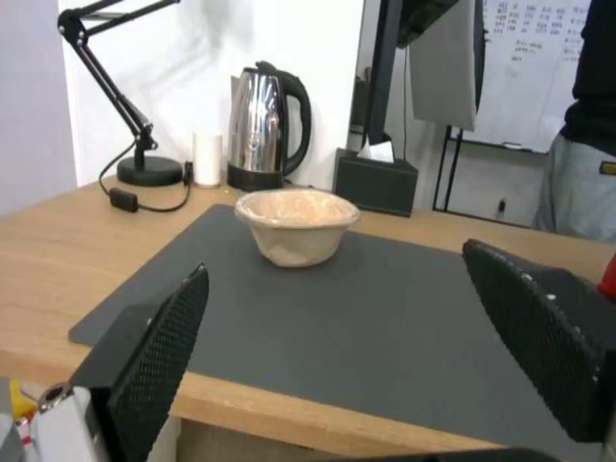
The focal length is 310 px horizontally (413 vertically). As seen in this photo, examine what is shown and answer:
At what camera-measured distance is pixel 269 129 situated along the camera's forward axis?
757 mm

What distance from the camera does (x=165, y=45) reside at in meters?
0.871

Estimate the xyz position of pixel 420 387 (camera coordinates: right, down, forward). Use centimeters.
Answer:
(11.1, 11.2, 30.4)

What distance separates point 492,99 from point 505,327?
298.5 centimetres

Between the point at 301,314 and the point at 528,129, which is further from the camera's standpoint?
the point at 528,129

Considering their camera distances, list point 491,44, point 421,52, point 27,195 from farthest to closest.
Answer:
point 491,44, point 421,52, point 27,195

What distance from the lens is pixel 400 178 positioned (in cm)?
77.8

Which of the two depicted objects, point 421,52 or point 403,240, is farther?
point 421,52

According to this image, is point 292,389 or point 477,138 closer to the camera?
point 292,389

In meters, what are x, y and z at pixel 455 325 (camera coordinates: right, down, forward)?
(0.195, 0.089, 0.410)

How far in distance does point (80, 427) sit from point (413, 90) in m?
2.313

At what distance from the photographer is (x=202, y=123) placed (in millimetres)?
916

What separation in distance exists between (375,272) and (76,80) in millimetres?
953

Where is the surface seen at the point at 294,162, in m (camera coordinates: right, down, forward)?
(-0.033, -0.145, 0.834)

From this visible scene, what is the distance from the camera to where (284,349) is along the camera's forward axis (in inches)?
12.58

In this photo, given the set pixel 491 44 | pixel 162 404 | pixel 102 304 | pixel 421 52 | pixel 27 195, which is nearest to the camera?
pixel 162 404

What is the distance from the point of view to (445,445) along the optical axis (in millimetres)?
252

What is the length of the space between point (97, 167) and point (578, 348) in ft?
3.785

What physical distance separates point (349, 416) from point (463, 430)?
101mm

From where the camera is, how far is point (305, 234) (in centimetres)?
43.4

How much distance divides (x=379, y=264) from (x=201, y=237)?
300 mm

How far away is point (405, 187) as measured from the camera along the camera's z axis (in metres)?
0.785

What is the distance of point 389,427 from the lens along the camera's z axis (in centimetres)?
25.7
